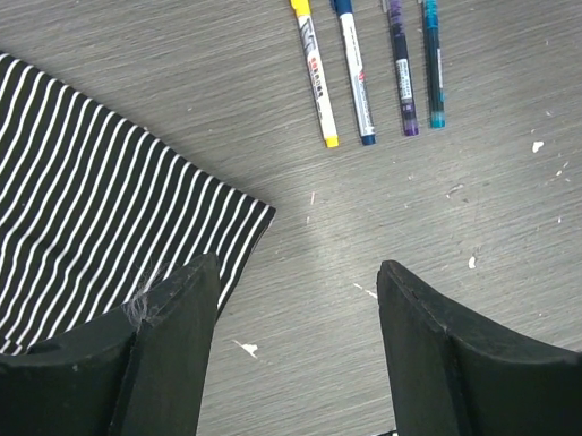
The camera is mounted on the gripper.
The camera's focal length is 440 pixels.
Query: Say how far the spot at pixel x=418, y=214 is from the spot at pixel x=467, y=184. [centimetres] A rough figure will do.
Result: approx 5 centimetres
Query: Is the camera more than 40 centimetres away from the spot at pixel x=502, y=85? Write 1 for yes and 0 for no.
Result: 0
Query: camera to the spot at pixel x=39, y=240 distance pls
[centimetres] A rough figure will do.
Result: It's roughly 33 centimetres from the lens.
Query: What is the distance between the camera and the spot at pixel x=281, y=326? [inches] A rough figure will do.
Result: Close to 14 inches.
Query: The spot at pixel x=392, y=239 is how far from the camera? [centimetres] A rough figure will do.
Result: The depth is 35 centimetres.
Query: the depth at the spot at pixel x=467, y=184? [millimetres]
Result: It's roughly 348 millimetres from the lens.
